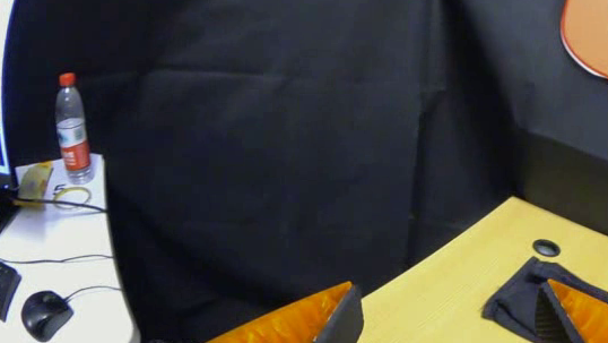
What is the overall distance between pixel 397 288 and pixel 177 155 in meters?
0.472

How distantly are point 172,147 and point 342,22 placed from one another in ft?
1.367

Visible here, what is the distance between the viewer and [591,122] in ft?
1.557

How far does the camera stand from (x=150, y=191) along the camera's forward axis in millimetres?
697

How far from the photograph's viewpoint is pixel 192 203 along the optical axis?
732 mm

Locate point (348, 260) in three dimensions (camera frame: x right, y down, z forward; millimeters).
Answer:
(98, 247, 868)

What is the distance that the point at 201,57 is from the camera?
60.6cm

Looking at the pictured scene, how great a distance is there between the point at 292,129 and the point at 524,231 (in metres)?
0.495

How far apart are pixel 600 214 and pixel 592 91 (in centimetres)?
28.6

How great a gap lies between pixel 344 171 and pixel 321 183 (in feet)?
0.187

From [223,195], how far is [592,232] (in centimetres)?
74.6

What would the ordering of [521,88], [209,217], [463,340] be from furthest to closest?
[209,217], [521,88], [463,340]

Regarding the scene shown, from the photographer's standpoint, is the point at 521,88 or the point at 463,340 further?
the point at 521,88

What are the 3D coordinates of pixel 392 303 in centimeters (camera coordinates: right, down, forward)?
(11.3, 22.0, 48.9)

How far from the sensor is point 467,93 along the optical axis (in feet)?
2.256

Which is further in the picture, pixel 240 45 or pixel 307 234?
pixel 307 234

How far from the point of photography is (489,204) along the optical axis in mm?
757

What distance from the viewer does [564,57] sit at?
49.0 cm

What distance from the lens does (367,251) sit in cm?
86.9

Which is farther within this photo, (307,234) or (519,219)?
(307,234)

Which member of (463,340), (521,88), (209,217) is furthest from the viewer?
(209,217)

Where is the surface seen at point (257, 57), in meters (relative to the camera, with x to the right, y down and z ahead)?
(-0.098, -0.224, 0.630)

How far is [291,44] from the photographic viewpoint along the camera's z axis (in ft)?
2.075
